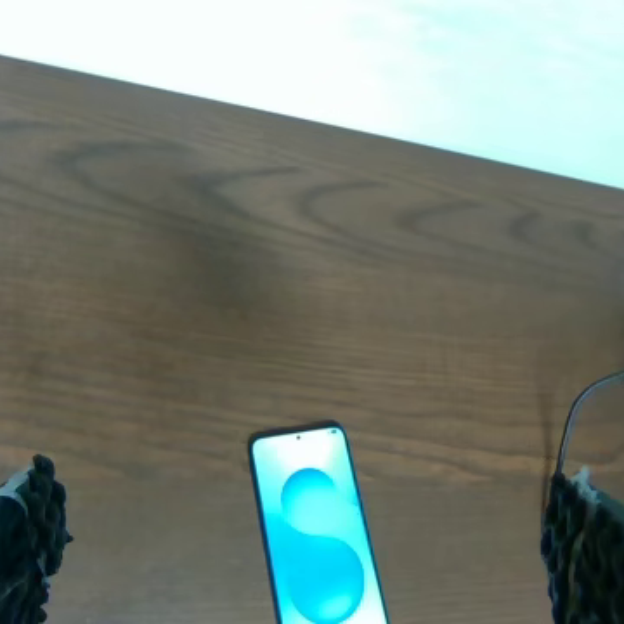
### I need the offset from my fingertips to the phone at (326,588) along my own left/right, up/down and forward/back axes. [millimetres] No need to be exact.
12 to the right; 262 down; 188 forward

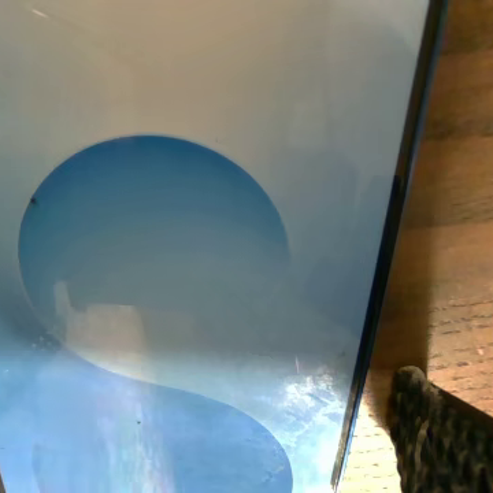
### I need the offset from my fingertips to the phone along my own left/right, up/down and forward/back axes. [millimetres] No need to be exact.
4 to the left; 57 up; 7 back

